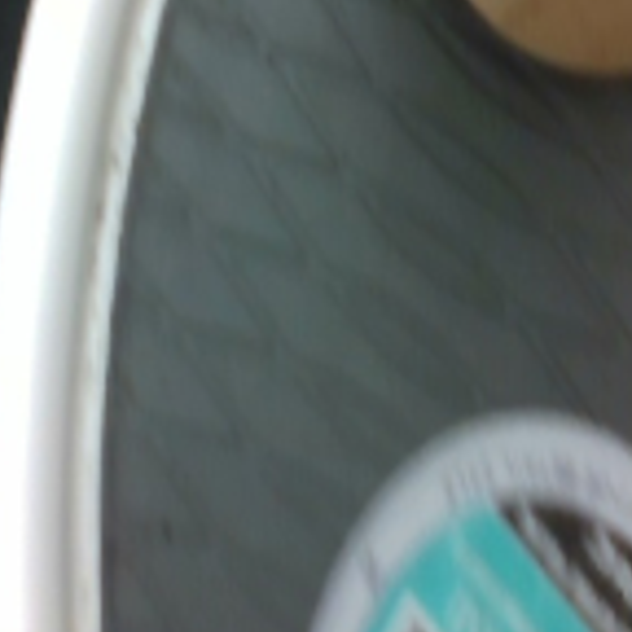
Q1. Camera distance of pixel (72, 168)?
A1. 15.1 cm

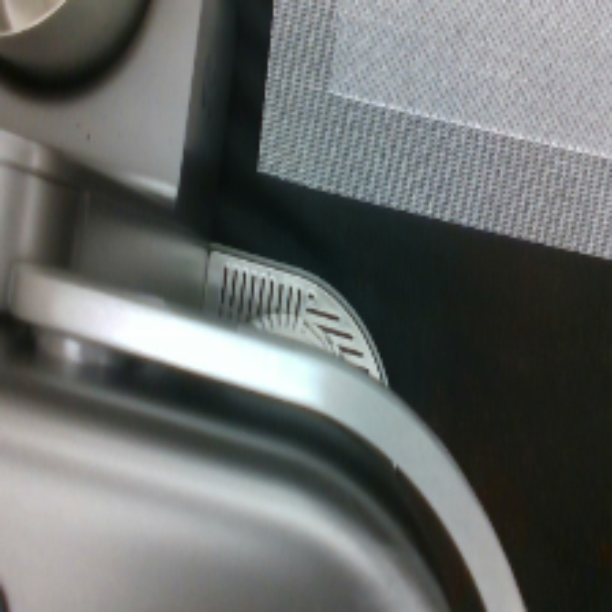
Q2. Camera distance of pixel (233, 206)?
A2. 42.5 cm

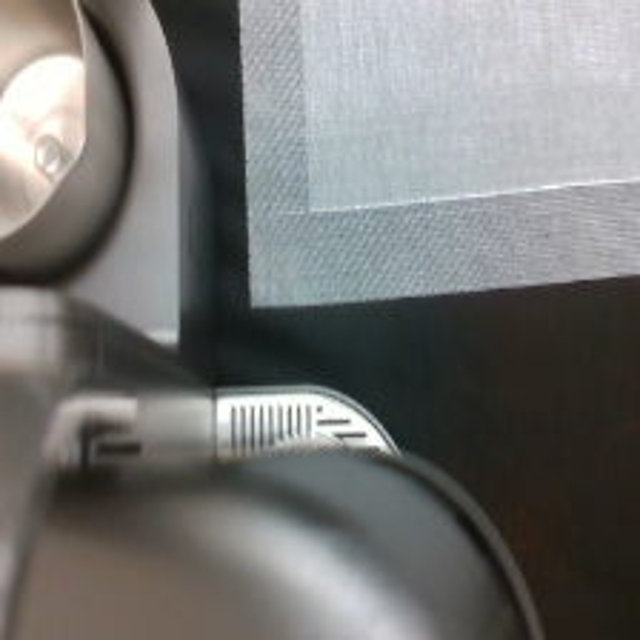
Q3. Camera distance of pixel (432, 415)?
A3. 45.1 cm

